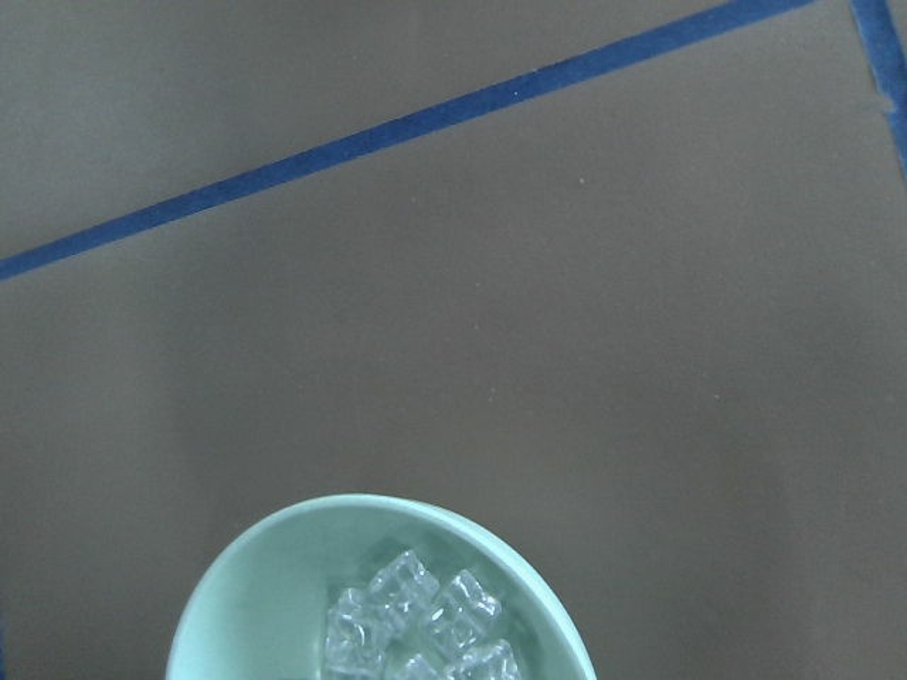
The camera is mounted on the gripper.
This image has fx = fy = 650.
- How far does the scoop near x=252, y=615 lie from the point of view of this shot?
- approx. 21.7 cm
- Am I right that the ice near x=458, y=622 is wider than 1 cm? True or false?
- true
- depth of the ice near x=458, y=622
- approx. 22.4 cm
